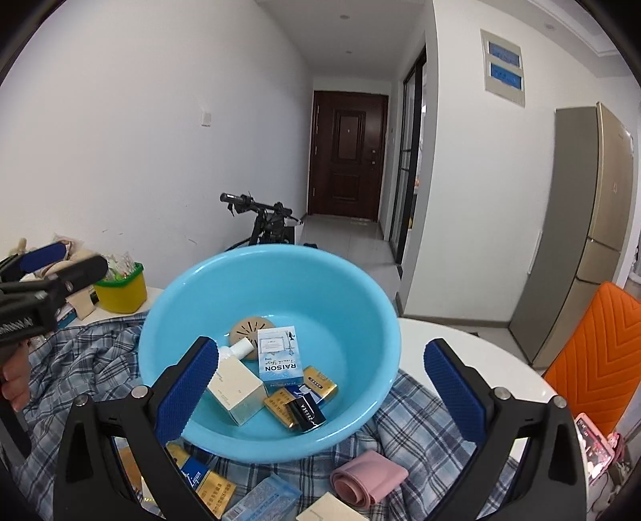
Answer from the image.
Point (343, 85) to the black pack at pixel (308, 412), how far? ~406.3 centimeters
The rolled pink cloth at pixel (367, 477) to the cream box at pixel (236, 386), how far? ~17.2 centimeters
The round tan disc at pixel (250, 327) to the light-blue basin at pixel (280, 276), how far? ~9.3 centimeters
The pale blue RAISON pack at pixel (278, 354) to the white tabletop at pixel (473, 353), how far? ~36.4 centimeters
